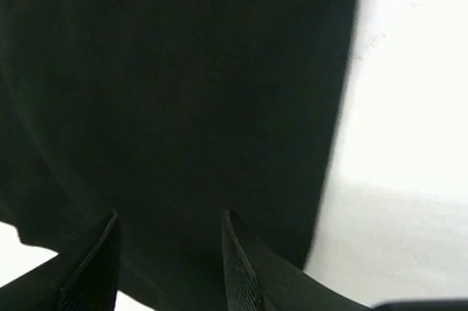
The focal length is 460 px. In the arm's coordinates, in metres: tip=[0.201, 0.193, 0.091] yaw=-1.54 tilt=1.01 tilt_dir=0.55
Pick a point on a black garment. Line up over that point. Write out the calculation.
Black garment: pixel (135, 39)
Spot straight below the gripper: (278, 199)
Offset right in the picture ≈ -0.080 m
Offset up in the picture ≈ 0.083 m
Picture right, in the arm's axes = (cos(yaw), sin(yaw)) = (cos(-1.54), sin(-1.54)) = (0.031, -1.000)
Picture up, in the arm's axes = (-sin(yaw), cos(yaw)) = (1.000, 0.031)
Move = offset right × picture right + offset up × picture up = -0.080 × (0.031, -1.000) + 0.083 × (1.000, 0.031) = (0.081, 0.083) m
New position = tip + move = (0.201, 0.193) + (0.081, 0.083) = (0.282, 0.276) m
Distance to move = √(0.081² + 0.083²) = 0.116 m
Lined up to begin with (within 0.02 m)? 0.116 ≥ 0.02, so no
